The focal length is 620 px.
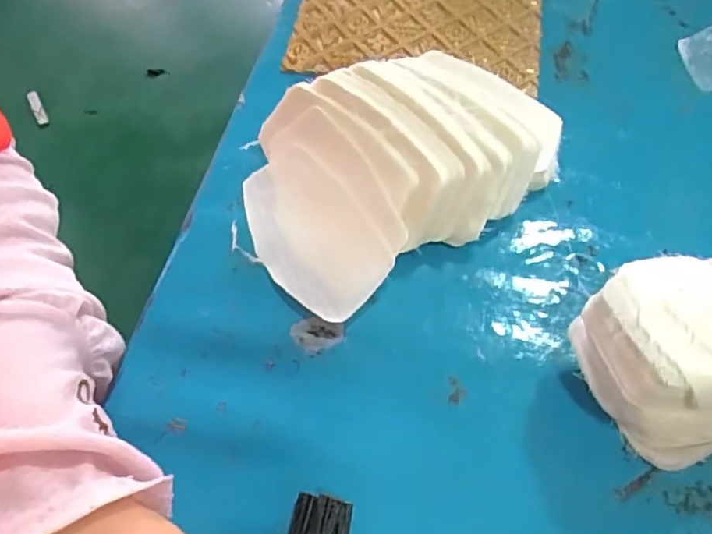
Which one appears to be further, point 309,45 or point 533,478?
point 309,45

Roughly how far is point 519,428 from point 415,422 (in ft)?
0.14

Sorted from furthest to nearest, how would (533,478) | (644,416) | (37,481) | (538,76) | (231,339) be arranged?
1. (538,76)
2. (231,339)
3. (533,478)
4. (644,416)
5. (37,481)

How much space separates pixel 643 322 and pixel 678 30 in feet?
0.82

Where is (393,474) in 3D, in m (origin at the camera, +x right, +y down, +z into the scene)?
(0.015, 0.083, 0.251)

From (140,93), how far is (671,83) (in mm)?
1185

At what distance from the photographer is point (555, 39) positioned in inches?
14.28

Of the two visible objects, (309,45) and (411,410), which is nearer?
(411,410)

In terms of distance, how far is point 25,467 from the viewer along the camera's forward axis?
0.19 metres

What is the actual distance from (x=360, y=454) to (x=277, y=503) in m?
0.04

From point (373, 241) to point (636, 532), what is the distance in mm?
158

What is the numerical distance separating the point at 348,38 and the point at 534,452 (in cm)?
25.3

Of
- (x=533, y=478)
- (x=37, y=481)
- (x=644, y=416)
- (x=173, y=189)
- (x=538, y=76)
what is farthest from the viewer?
(x=173, y=189)

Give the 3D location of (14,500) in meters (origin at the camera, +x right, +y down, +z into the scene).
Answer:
(-0.097, 0.066, 0.179)

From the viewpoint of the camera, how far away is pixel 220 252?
0.995 ft

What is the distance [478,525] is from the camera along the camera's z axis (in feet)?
0.79

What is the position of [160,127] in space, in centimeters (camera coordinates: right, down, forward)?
(-40.3, -28.9, 125.9)

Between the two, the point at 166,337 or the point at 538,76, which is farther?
the point at 538,76

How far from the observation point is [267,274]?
0.968ft

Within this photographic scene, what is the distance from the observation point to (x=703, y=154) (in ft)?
1.11

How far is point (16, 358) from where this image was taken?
0.21m

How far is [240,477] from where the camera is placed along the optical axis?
0.825 feet

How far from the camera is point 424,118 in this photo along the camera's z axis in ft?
0.93
